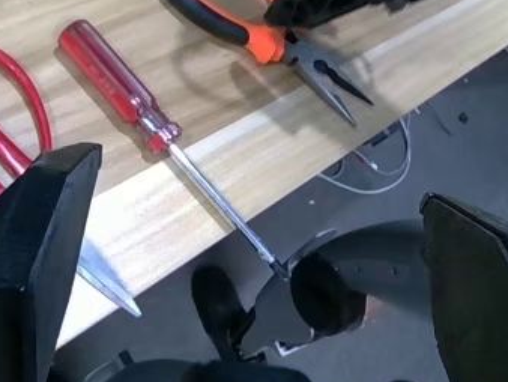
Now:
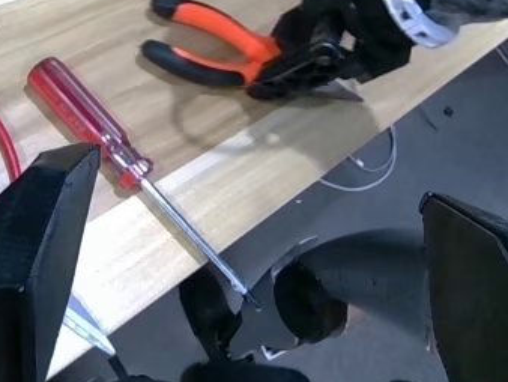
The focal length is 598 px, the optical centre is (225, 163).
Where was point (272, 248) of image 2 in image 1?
[285, 247]
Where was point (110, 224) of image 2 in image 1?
[135, 190]
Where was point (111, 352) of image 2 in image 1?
[137, 315]
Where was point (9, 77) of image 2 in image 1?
[40, 39]
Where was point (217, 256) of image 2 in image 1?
[244, 224]
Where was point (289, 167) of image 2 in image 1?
[311, 144]
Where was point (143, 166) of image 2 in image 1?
[173, 130]
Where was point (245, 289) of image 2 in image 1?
[272, 257]
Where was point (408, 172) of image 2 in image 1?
[421, 176]
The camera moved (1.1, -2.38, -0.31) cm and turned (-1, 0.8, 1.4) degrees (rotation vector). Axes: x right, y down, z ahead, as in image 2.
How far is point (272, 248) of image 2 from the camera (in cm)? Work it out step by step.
Match in image 1: (285, 247)
Lens distortion: small
With the camera's turn undone = (285, 247) rotated by (1, -0.8, -1.4) degrees = (278, 235)
Shift in y = 235 - 248 = -13 px
Pixels from centre = 235 - 163 = 72 px
Depth = (focal length × move down - pixels from centre × move ahead) / shift = (598 × (-2.38) - 72 × (-0.31)) / (-13) = (-1423.24 - (-22.32)) / (-13) = -1400.92 / (-13) = 107.8 cm
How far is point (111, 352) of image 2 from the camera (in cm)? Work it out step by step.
Match in image 1: (137, 315)
Lens distortion: small
With the camera's turn undone = (137, 315) rotated by (1, -0.8, -1.4) degrees = (132, 306)
Shift in y = 306 - 352 = -46 px
Pixels from centre = 306 - 163 = 143 px
Depth = (focal length × move down - pixels from centre × move ahead) / shift = (598 × (-2.38) - 143 × (-0.31)) / (-46) = (-1423.24 - (-44.33)) / (-46) = -1378.91 / (-46) = 30.0 cm
